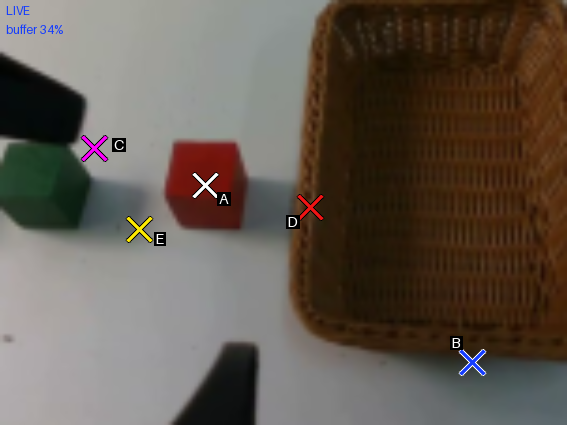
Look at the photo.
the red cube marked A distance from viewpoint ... 475 millimetres
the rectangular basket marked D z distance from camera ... 444 millimetres
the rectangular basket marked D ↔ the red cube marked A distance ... 83 millimetres
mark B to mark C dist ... 354 millimetres
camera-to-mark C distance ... 570 millimetres
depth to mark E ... 523 millimetres
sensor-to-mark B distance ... 443 millimetres
